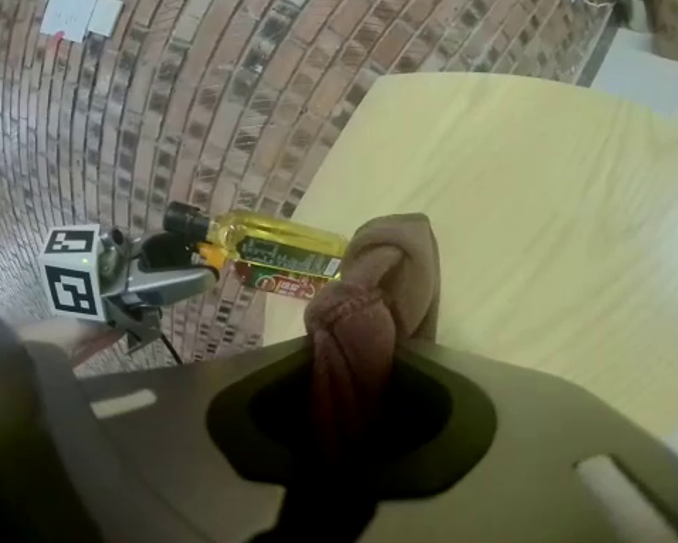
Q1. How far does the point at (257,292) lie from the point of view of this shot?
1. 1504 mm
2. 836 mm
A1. 2

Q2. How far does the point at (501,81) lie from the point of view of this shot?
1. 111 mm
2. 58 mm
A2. 1

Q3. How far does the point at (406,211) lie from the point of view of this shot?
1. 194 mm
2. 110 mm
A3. 1

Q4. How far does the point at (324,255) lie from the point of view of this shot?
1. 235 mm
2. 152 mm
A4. 1

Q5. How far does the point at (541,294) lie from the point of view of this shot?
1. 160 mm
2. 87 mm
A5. 2

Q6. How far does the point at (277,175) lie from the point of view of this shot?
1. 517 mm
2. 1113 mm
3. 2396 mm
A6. 1

